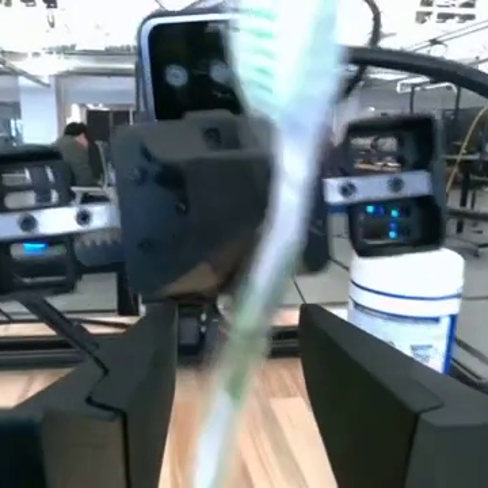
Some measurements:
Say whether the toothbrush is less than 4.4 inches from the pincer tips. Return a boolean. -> true
